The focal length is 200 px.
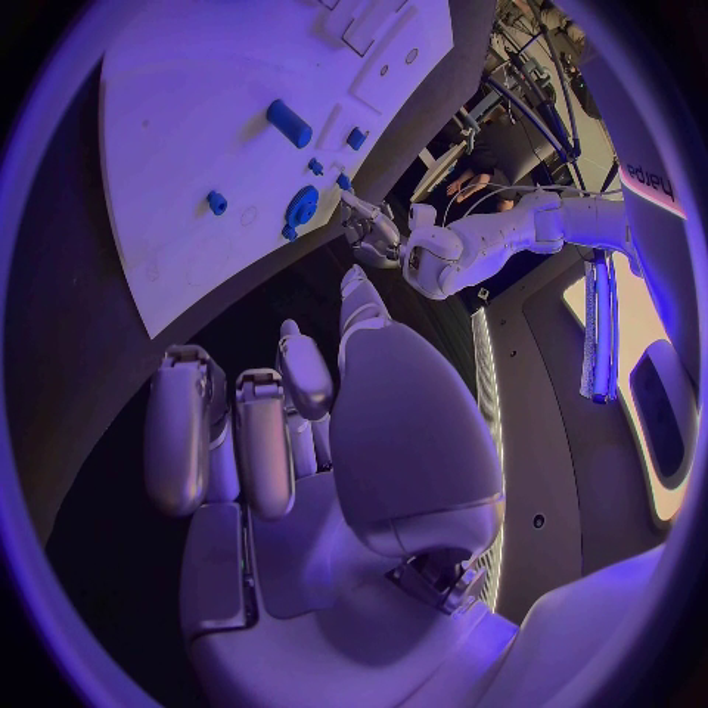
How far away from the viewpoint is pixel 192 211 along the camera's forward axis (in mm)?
111

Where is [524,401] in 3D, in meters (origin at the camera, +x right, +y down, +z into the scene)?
(1.366, 0.301, 1.174)

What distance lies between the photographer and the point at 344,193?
12.75 inches

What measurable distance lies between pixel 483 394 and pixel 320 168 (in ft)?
6.319

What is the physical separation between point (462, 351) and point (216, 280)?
2097 mm

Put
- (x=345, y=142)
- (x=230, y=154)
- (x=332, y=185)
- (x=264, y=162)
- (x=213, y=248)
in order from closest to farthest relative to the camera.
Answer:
(x=230, y=154) < (x=264, y=162) < (x=213, y=248) < (x=345, y=142) < (x=332, y=185)

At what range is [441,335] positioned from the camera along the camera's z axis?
1.677 meters

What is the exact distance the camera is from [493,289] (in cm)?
222.8

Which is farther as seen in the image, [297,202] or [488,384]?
[488,384]

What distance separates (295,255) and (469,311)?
269.3 cm

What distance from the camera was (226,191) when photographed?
0.130 m

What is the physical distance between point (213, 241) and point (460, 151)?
5.614ft

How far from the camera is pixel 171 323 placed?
0.195m

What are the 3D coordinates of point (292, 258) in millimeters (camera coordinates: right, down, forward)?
(-130, -176, 429)

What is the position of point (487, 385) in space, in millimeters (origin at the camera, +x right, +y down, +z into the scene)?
(1298, 241, 1591)

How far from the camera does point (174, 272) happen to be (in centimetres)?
14.4

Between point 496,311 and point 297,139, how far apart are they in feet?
8.989

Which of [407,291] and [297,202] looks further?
[407,291]

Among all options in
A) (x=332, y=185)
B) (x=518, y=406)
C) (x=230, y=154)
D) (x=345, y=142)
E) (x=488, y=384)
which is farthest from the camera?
(x=488, y=384)

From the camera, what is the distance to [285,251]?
0.369 metres

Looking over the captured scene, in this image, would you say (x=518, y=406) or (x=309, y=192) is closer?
(x=309, y=192)

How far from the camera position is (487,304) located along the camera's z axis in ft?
7.522

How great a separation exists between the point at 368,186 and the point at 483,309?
2.600 m
